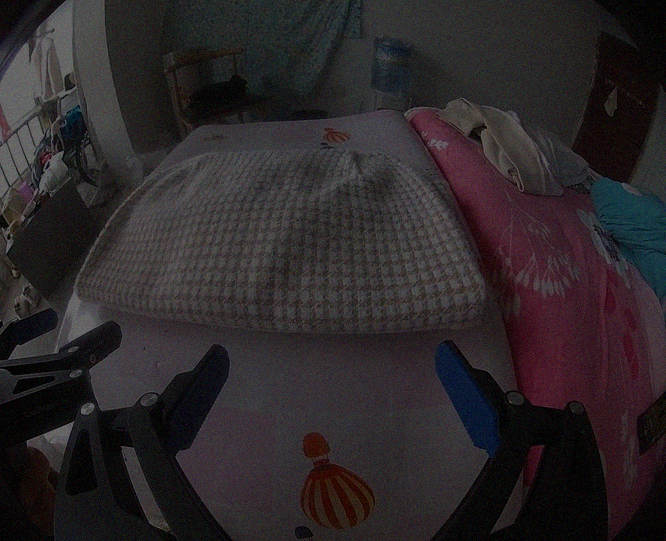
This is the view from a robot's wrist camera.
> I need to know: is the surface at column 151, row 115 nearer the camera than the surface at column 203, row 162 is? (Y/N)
N.
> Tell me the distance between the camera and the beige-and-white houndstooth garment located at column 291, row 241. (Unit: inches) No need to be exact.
Approximately 9 inches.
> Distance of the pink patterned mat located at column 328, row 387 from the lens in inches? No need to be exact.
Approximately 8 inches.
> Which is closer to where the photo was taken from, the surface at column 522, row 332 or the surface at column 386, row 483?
The surface at column 386, row 483.
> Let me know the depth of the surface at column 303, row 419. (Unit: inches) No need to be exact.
Approximately 8 inches.
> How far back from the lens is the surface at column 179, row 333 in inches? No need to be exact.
Approximately 9 inches.
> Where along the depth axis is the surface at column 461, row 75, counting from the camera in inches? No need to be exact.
Approximately 49 inches.
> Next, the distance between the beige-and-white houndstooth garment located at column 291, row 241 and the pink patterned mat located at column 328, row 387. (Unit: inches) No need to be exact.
Approximately 5 inches.
